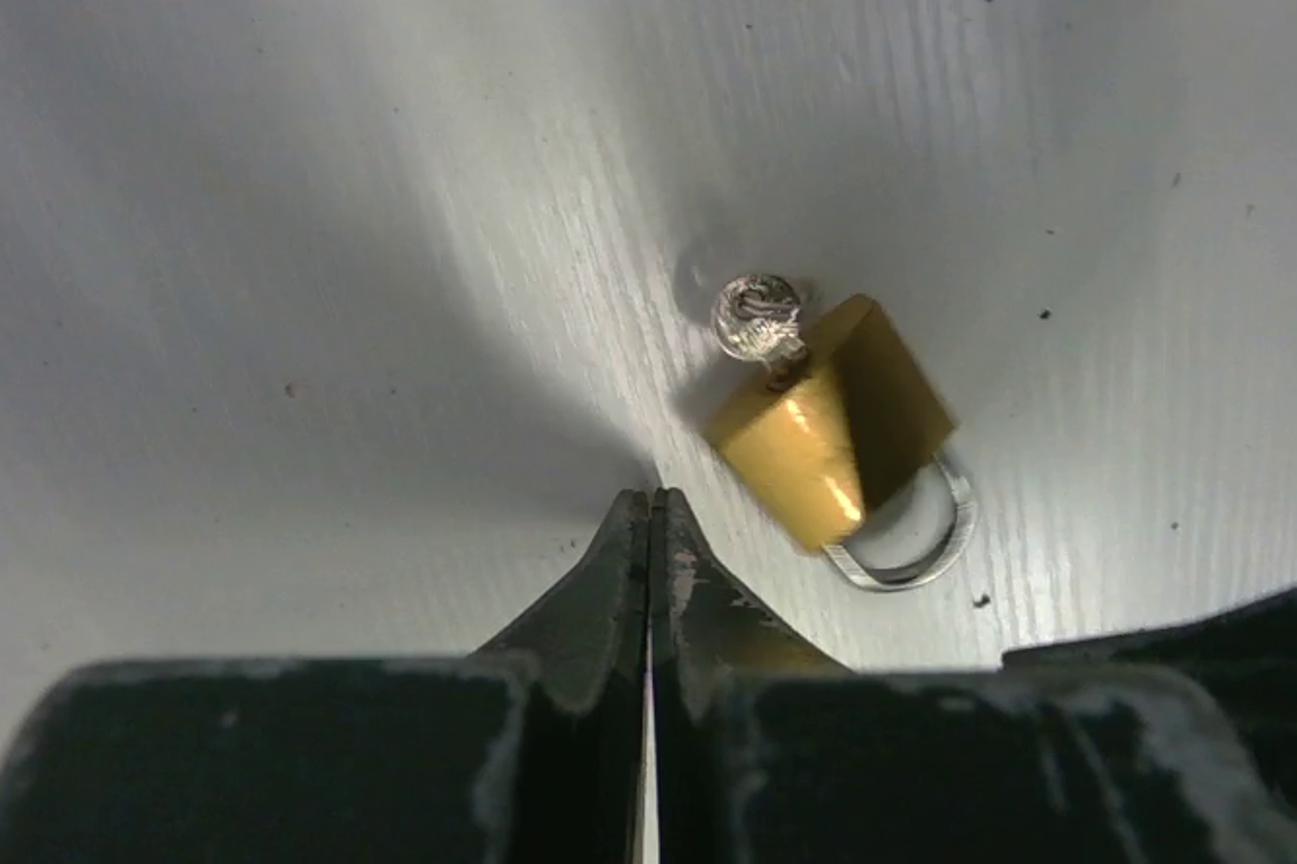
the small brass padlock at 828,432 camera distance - 14 cm
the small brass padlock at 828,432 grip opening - 4 cm
